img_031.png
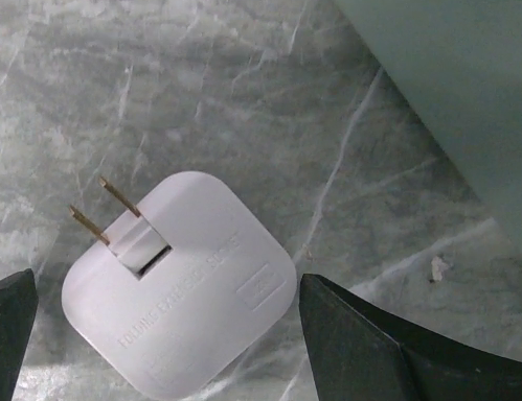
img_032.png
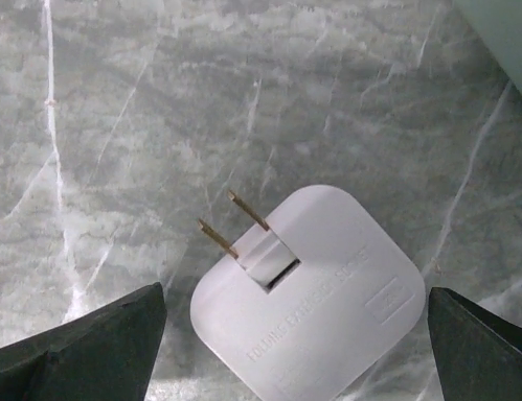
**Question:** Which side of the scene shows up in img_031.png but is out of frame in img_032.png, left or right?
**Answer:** right

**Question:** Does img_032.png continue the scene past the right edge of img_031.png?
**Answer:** no

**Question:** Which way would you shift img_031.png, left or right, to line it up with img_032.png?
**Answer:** right

